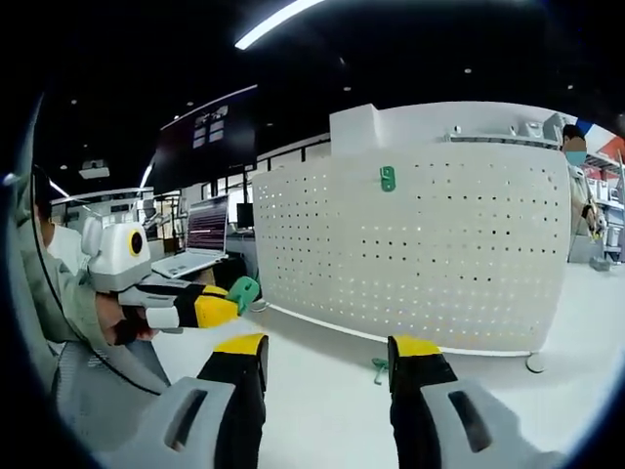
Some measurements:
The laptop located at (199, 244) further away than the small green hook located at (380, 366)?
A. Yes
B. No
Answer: A
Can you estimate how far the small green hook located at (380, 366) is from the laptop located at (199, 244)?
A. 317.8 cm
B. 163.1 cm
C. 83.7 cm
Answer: C
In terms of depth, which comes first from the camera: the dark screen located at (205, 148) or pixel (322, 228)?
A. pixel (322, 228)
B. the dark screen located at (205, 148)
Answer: A
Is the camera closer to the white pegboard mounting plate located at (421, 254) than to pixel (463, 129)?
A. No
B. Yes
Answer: B
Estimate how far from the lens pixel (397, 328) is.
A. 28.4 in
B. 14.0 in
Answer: B
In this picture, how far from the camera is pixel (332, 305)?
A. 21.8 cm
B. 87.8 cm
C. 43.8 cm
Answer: C
